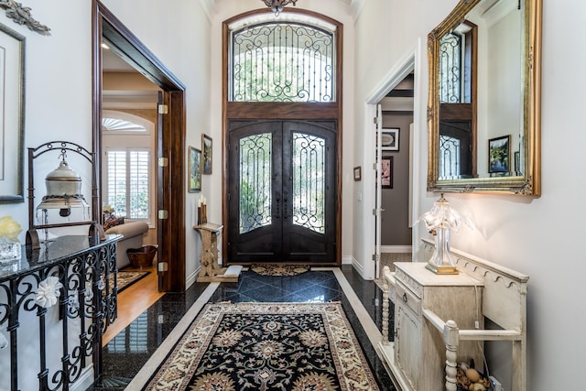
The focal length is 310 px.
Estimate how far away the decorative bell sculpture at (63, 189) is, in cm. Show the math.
Edge pixels: (63, 153), (63, 217)
Real size: about 33.3 cm
Apparent size = 217 - 153 = 64 px
Depth = focal length * real size / apparent size = 310 * 33.3 / 64 = 161.3 cm
